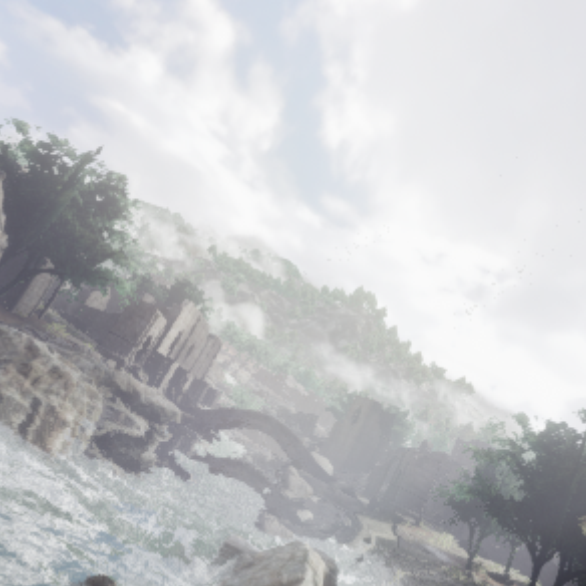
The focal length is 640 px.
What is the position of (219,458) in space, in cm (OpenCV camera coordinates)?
(-579, 1429, 6021)

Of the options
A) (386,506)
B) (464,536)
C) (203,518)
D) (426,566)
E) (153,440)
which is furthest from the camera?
(464,536)

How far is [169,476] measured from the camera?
42.3 meters

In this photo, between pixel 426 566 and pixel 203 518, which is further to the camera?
pixel 426 566

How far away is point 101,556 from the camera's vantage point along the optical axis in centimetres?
2454

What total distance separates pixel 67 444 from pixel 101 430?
6.62 m

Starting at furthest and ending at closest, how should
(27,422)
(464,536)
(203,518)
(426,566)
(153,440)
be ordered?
1. (464,536)
2. (153,440)
3. (426,566)
4. (203,518)
5. (27,422)

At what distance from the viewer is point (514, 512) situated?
34937 mm

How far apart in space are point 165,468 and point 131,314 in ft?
80.7

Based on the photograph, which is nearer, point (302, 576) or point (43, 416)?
point (302, 576)

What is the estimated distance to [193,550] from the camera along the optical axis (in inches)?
1072

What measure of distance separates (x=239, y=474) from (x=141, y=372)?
20.2m

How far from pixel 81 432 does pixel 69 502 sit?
1050 centimetres

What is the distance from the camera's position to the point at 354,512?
5827cm

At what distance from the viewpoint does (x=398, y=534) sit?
171 feet

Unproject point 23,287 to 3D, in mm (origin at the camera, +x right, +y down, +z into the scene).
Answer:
(-20636, -742, 55034)

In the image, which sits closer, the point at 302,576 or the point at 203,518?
the point at 302,576

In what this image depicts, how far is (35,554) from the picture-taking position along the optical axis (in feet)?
71.6

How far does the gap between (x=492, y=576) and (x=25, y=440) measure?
34862mm

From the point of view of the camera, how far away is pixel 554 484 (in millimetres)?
34945

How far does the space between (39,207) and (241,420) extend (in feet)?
93.0

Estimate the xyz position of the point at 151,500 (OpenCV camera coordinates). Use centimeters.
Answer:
(-615, 943, 3238)

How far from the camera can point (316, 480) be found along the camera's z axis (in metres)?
62.0
